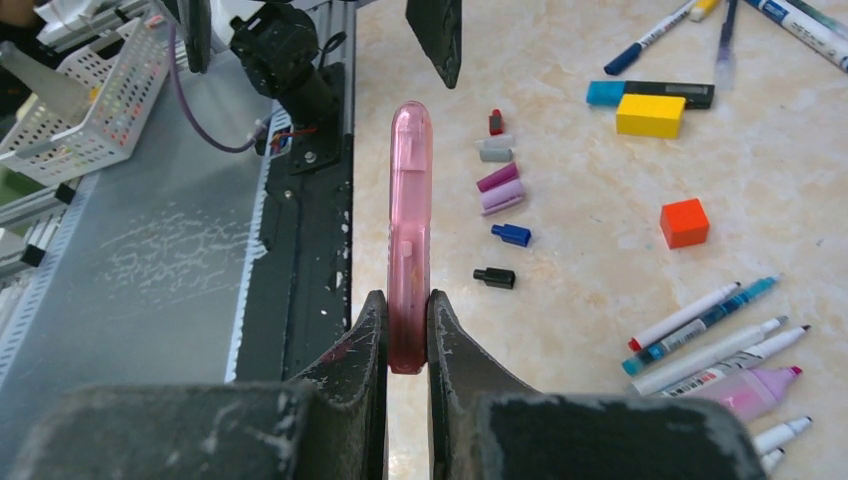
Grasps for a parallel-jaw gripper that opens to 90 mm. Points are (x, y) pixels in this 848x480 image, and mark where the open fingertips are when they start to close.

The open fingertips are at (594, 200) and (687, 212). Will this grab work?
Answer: No

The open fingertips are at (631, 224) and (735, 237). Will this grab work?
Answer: Yes

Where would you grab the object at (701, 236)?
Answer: [[649, 236], [714, 222]]

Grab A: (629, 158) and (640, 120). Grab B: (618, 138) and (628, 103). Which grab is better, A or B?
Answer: B

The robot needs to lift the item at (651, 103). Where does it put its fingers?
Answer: [[600, 123], [700, 122]]

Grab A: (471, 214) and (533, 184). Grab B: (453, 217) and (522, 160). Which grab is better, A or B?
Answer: A

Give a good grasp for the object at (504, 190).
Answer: [[466, 219], [541, 184]]

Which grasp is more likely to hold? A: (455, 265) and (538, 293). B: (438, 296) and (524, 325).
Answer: A

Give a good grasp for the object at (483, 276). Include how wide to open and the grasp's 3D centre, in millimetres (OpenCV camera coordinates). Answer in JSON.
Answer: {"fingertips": [[489, 297], [499, 261]], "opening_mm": 34, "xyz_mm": [59, 30, 363]}

